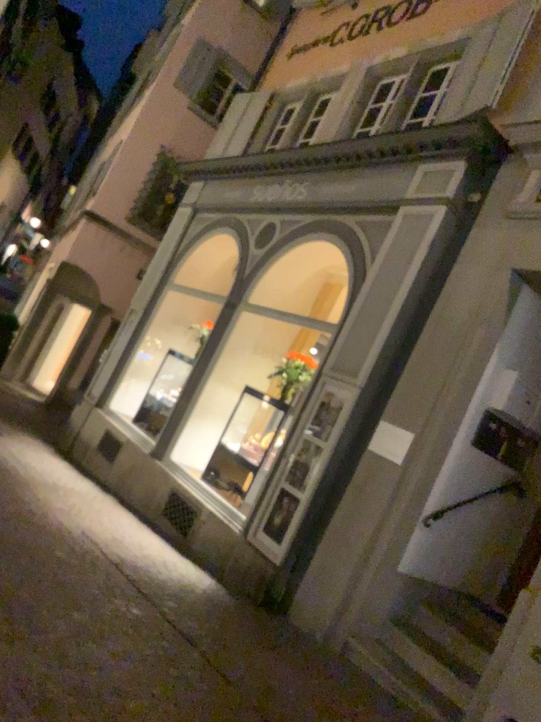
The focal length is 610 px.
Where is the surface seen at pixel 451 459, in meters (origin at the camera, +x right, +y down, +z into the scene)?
(1.40, 0.82, 4.69)

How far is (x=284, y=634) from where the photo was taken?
4.47 meters

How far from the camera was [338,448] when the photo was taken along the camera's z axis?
4.96m

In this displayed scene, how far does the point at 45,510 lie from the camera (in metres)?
4.95

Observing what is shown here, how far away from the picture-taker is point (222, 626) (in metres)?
4.06

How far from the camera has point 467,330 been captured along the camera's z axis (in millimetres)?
4633

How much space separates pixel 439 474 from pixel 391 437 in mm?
447

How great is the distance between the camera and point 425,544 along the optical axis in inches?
185

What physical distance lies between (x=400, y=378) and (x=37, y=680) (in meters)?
3.43

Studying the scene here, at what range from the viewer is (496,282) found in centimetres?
457

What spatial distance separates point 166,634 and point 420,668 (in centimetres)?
181

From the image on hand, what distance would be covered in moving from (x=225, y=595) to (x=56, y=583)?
5.78ft

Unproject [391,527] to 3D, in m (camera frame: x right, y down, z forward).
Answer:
(0.90, 1.29, 4.49)

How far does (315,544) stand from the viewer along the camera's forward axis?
4918 millimetres

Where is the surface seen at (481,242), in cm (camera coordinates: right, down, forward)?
(168, -88, 481)

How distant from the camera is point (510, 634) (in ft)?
11.5
